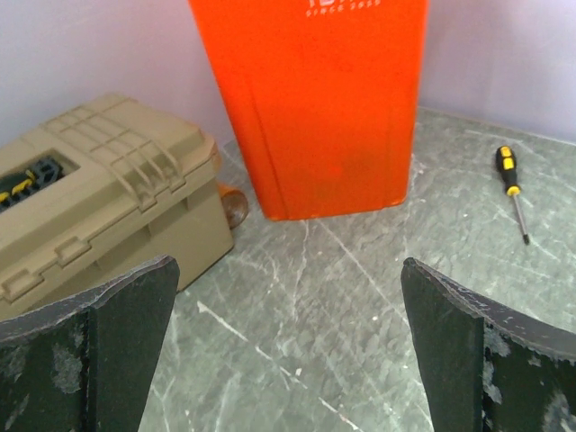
1. For this image, determine the depth of the spot at (397, 68).
44.5 cm
2. Can you estimate how far the spot at (567, 163) is from the spot at (402, 381)?
47.1 cm
3. What's farther from the viewpoint: the spot at (5, 347) or the spot at (386, 62)?
the spot at (386, 62)
4. Which object lies further away from the lens, the spot at (567, 163) or the spot at (402, 381)?
the spot at (567, 163)
5. From where this photo was taken, how far away is the spot at (139, 189)?
41.7 cm
